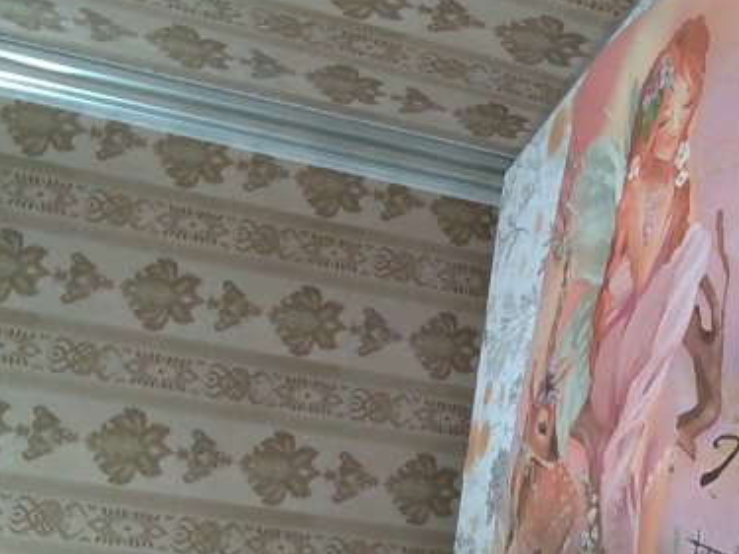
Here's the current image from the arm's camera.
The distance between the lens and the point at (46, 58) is 75.2 cm.
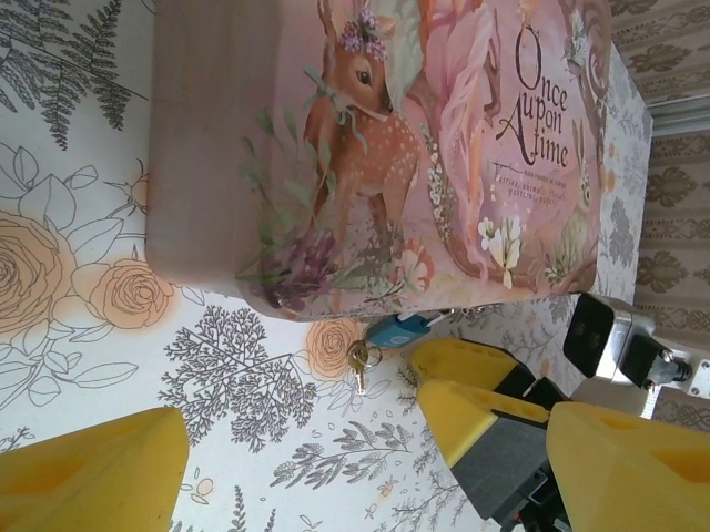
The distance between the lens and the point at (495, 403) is 20.7 cm.
